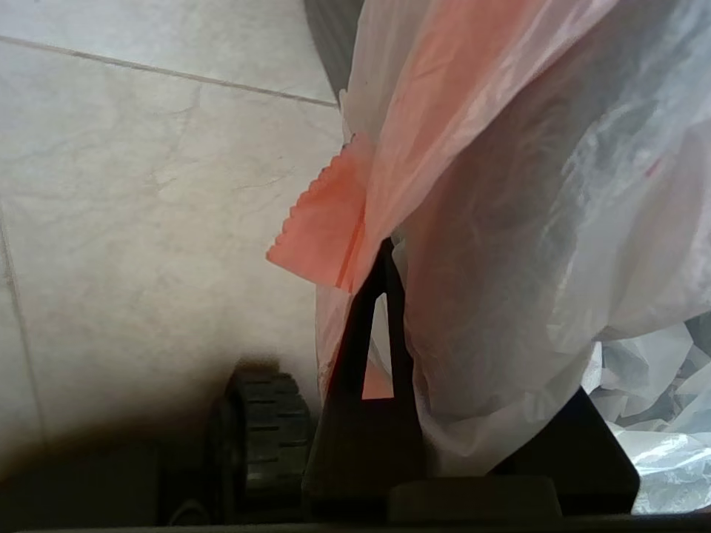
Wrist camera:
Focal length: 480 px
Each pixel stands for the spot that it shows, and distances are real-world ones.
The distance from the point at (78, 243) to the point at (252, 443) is 20.6 centimetres.
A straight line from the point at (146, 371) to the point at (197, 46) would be 30.4 centimetres long.
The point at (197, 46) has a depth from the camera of 29.0 centimetres.
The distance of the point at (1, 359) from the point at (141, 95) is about 27.0 centimetres.
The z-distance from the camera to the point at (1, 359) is 41.7 centimetres.
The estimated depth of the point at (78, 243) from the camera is 36.0 centimetres.
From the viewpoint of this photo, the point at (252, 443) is 40.7 centimetres away.
